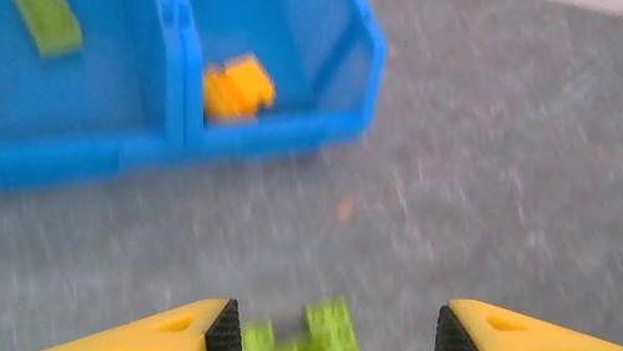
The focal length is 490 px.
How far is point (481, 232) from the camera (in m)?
0.467
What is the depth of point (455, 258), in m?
0.441
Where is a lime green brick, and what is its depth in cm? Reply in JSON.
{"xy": [47, 14], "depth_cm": 38.0}
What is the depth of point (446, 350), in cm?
8.7
